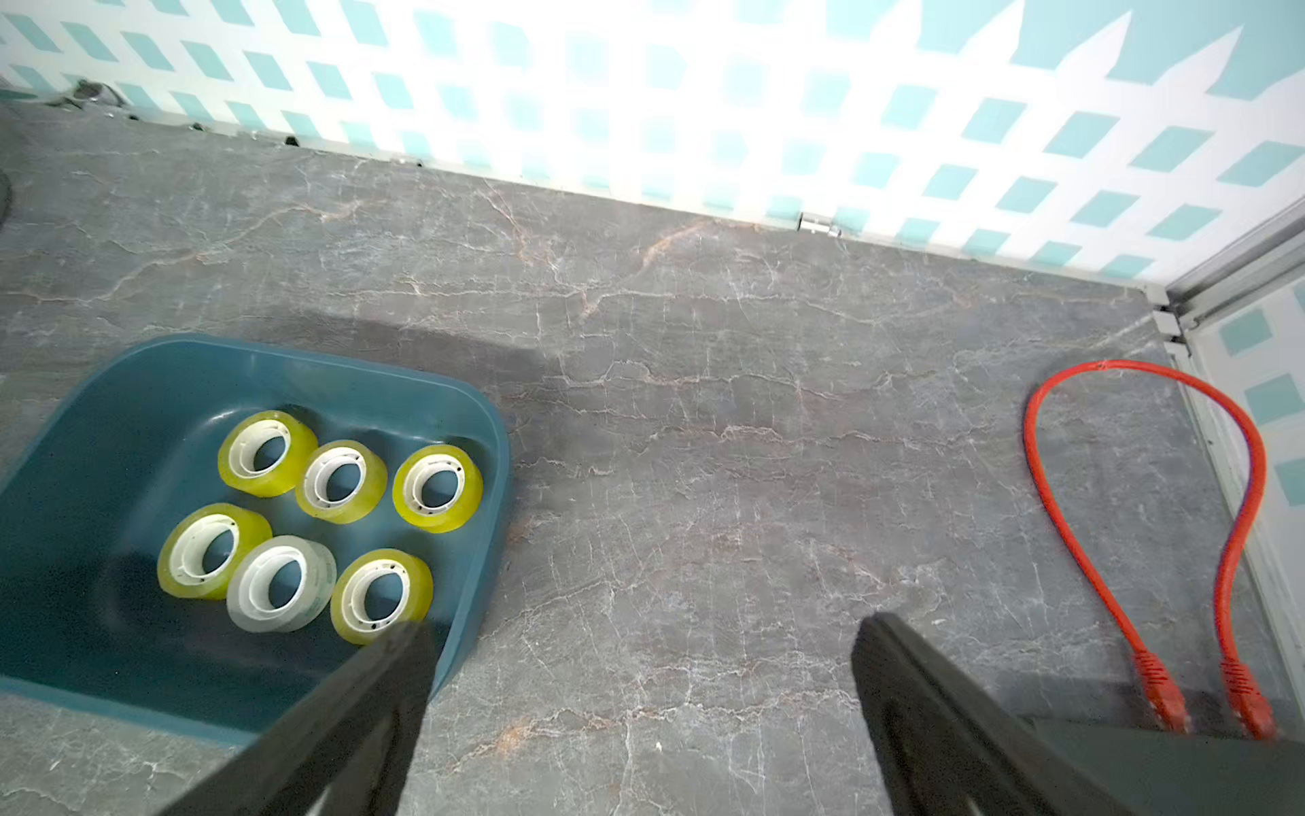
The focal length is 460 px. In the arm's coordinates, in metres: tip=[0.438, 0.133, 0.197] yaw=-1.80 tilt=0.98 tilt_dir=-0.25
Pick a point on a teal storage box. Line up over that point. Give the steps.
Teal storage box: at (119, 650)
Spot straight below the gripper: (633, 667)
Offset right in the picture: about -0.283 m
Offset up in the picture: about 0.004 m
Picture right, in the arm's axes = (cos(yaw), sin(yaw)) = (cos(-1.80), sin(-1.80)) = (-0.227, -0.974)
Picture up, in the arm's axes = (-sin(yaw), cos(yaw)) = (0.974, -0.227)
Move = offset right * picture right + offset up * picture up = -0.283 * (-0.227, -0.974) + 0.004 * (0.974, -0.227) = (0.068, 0.275) m
New position = tip + move = (0.438, 0.133) + (0.068, 0.275) = (0.506, 0.408) m
Distance to move = sqrt(0.068^2 + 0.275^2) = 0.283 m
Already lined up (within 0.02 m)? 0.283 >= 0.02, so no
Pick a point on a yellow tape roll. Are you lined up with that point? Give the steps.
Yellow tape roll: at (183, 579)
Spot straight below the gripper: (633, 667)
Offset right in the picture: about -0.256 m
Offset up in the picture: about 0.037 m
Picture right, in the arm's axes = (cos(yaw), sin(yaw)) = (cos(-1.80), sin(-1.80)) = (-0.227, -0.974)
Picture up, in the arm's axes = (-sin(yaw), cos(yaw)) = (0.974, -0.227)
Move = offset right * picture right + offset up * picture up = -0.256 * (-0.227, -0.974) + 0.037 * (0.974, -0.227) = (0.094, 0.241) m
New position = tip + move = (0.438, 0.133) + (0.094, 0.241) = (0.532, 0.374) m
Distance to move = sqrt(0.094^2 + 0.241^2) = 0.259 m
Lined up (within 0.02 m)? 0.259 >= 0.02, so no
